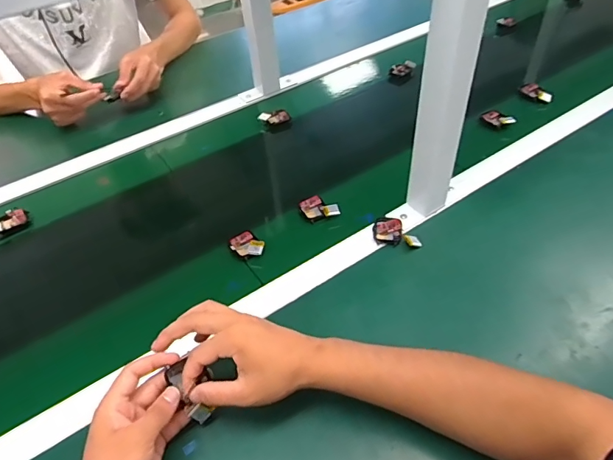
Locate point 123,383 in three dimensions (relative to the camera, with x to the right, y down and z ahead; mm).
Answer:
(-165, 139, 404)

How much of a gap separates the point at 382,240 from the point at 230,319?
0.827 ft

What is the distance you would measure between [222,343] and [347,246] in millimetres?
240

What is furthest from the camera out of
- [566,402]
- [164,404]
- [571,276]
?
[571,276]

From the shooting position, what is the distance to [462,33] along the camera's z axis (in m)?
0.45

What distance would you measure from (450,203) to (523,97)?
0.969 feet

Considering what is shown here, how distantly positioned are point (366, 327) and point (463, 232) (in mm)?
185

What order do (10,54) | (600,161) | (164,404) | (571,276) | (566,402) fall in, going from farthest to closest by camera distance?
1. (10,54)
2. (600,161)
3. (571,276)
4. (164,404)
5. (566,402)

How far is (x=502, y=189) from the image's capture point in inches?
25.50

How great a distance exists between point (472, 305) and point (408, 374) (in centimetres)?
16.7

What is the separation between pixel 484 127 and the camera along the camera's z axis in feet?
2.48

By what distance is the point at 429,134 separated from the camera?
0.54 metres

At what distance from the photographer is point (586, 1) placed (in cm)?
170.3

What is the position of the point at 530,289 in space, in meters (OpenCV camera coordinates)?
(0.265, 0.070, 0.532)

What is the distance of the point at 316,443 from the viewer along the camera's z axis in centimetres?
42.7

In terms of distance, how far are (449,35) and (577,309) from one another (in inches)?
13.17

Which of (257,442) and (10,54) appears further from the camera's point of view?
(10,54)

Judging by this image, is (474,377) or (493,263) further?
(493,263)

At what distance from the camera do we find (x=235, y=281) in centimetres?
58.0

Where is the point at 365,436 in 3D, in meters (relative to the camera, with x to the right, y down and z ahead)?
(0.056, 0.198, 0.430)

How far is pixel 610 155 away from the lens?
2.217 feet

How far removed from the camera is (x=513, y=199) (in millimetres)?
640

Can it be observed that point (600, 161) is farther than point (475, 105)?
No
